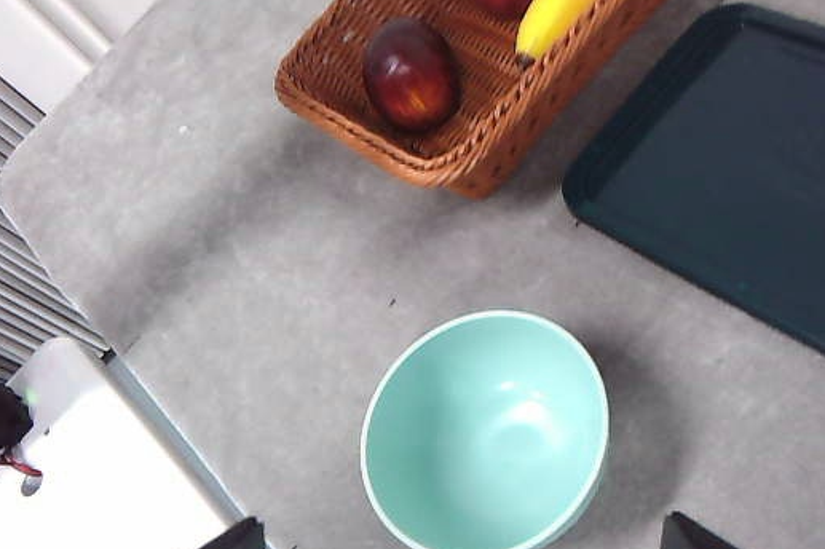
Cropping away the half of the image without the dark tray at (x=777, y=165), which half would be kept, left or right?
right
Would pulling the dark tray at (x=777, y=165) to the left bring it closer to the centre of the photo?
yes
